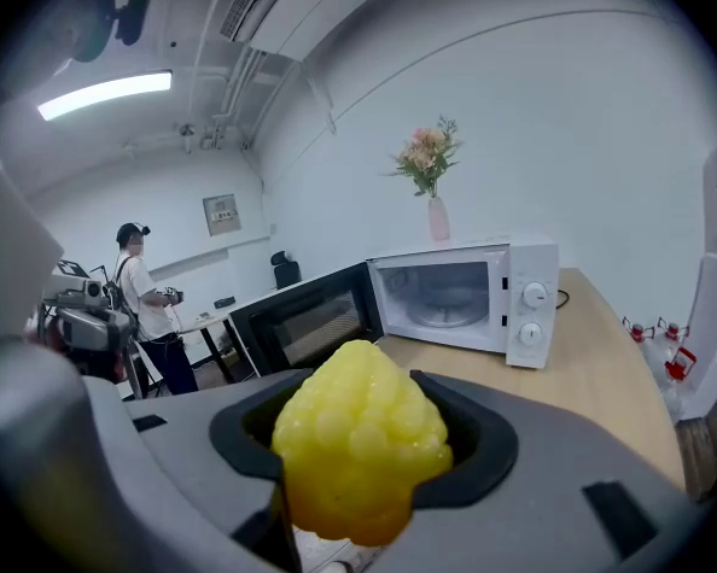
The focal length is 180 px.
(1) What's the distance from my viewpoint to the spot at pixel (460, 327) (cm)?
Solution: It's about 42.2 centimetres away.
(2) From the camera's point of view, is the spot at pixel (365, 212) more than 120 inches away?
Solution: no
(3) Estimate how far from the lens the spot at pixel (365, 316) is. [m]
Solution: Depth: 0.511 metres.
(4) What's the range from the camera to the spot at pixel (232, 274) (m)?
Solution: I'd estimate 2.236 metres.
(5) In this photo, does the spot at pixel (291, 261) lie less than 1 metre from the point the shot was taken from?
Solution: no
